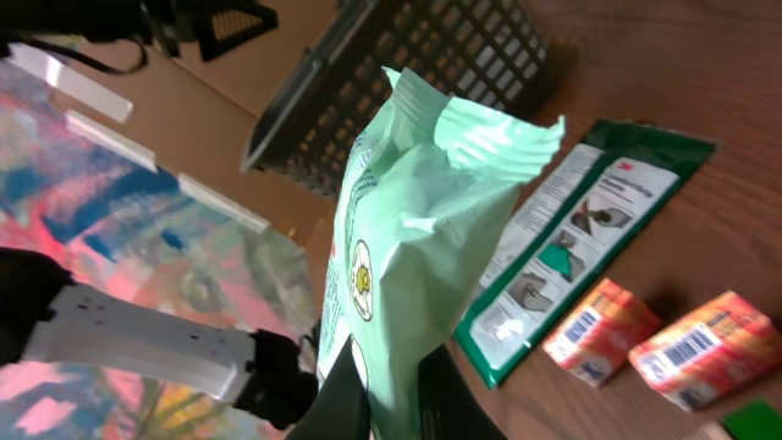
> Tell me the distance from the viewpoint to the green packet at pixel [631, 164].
38.7 cm
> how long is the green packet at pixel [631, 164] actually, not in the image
29.6 cm
